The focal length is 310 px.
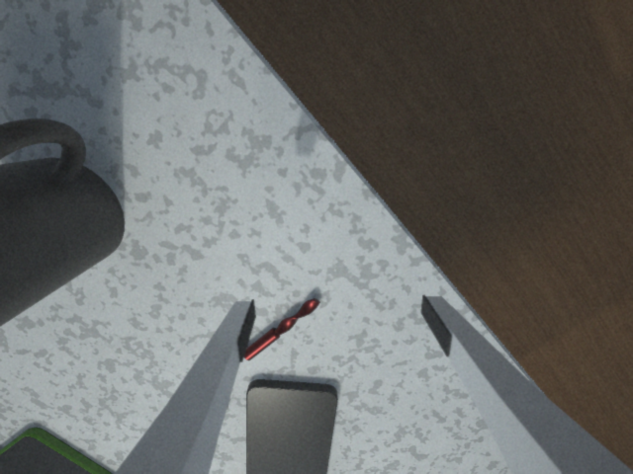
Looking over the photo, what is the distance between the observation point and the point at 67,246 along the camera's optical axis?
0.153 metres

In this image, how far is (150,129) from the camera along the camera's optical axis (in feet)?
0.583

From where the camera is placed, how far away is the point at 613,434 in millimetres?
1131

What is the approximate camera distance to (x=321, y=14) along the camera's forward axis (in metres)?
0.671

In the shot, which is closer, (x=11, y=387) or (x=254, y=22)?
(x=11, y=387)

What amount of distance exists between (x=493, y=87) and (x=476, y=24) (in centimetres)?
14.1

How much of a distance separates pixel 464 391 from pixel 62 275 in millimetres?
286

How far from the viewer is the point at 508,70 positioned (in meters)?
0.707

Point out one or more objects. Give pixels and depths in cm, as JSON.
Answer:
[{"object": "mug", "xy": [50, 215], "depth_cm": 14.6}, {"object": "phone", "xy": [289, 427], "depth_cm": 25.3}]

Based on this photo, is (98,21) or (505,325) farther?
(505,325)

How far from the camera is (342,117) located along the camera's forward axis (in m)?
0.746

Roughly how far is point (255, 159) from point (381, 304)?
0.131 m

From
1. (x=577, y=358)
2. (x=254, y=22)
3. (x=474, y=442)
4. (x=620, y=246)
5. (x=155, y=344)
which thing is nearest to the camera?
(x=155, y=344)

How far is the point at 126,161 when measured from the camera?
0.605ft

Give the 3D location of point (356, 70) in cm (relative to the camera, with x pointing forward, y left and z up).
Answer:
(71.0, -9.3, 38.6)

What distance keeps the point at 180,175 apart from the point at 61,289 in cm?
12.6

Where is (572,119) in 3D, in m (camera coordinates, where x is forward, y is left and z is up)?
(0.745, -0.621, 0.285)

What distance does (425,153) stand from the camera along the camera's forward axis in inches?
30.54
